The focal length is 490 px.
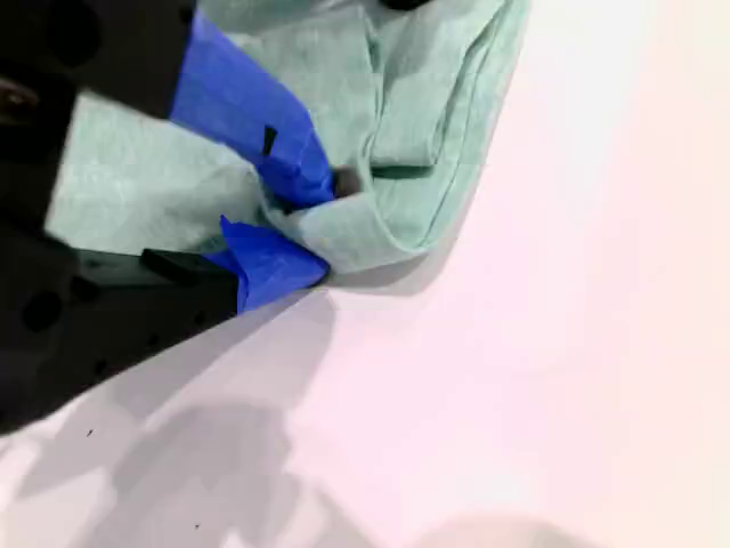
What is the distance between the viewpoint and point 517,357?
0.123 m

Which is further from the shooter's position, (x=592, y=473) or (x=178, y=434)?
(x=178, y=434)

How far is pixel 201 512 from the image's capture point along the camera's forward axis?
0.134m

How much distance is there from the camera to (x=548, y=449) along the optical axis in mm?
114

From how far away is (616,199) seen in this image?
0.132m

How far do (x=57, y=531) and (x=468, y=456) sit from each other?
122 millimetres

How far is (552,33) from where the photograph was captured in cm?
15.6

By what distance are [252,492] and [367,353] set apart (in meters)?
0.049

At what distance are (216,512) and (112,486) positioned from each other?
0.036m

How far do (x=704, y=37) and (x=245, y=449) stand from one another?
180 mm

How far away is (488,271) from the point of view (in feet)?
0.441

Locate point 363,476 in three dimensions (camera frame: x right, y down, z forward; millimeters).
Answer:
(-7, 59, 124)

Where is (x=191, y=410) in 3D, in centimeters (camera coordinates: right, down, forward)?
(-5.9, 4.8, 14.7)

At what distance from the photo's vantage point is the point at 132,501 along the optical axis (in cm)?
14.1

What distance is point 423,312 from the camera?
136 mm

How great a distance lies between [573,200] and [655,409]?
60 mm

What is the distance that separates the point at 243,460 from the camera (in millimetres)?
136

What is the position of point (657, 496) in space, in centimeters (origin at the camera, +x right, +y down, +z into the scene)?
(5.5, 5.3, 10.5)

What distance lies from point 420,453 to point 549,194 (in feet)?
0.273
